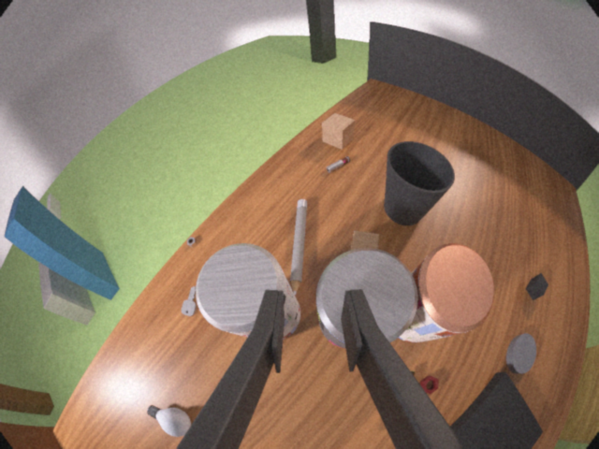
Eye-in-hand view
Along the gripper's pointing direction, the marker lies ahead of the fingertips by 15 centimeters.
Right now, the block near (364, 240) is 15 centimeters from the gripper tips.
From the hand's current position, the can near (378, 287) is to the right.
